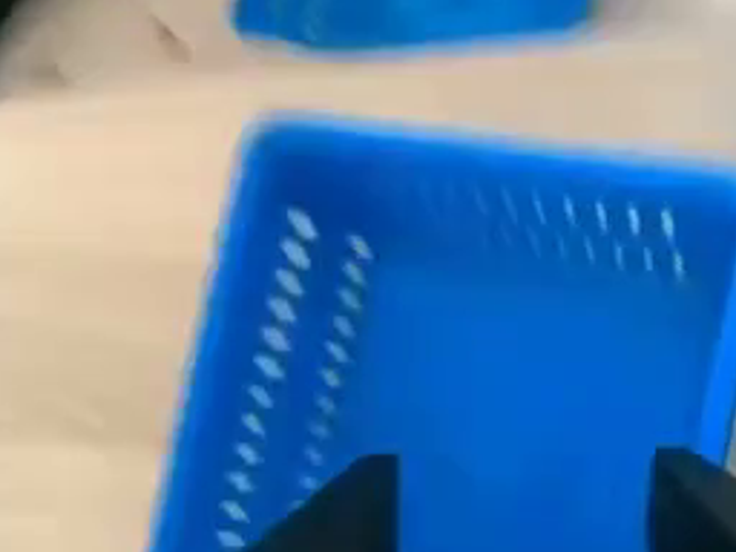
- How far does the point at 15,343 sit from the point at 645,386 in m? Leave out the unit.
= 0.218
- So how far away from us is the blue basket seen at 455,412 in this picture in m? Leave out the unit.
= 0.243
